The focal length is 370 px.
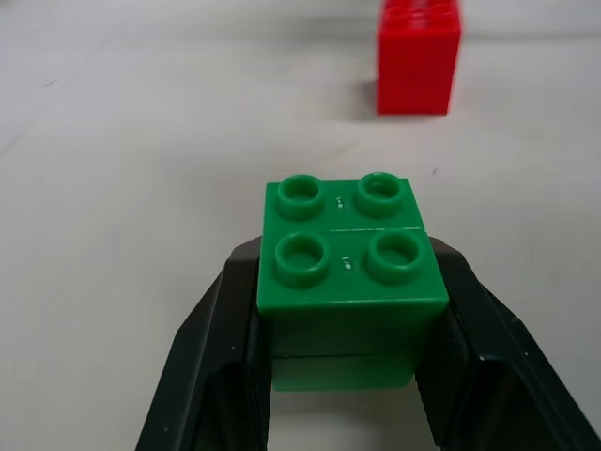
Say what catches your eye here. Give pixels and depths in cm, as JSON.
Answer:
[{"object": "green cube", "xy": [349, 272], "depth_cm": 6.7}]

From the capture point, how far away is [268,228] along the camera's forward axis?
0.076m

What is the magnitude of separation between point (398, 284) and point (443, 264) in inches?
0.56

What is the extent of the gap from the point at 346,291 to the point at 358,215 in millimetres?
18

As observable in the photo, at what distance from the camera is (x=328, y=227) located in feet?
0.244

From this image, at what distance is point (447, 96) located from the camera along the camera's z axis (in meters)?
0.158

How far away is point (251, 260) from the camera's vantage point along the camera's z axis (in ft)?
0.248

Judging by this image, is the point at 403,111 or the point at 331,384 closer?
the point at 331,384

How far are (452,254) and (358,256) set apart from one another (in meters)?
0.021

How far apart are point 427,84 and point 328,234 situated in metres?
0.114

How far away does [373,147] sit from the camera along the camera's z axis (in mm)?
158

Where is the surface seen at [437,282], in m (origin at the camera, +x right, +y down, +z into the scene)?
(0.024, 0.010, 0.065)

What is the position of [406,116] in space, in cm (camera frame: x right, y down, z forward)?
(4.8, -5.0, 16.7)

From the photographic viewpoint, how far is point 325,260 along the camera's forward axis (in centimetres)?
6.5

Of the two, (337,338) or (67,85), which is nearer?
(337,338)

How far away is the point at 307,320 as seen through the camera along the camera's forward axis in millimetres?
66

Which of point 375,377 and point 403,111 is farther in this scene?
point 403,111

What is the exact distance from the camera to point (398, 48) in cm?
14.7
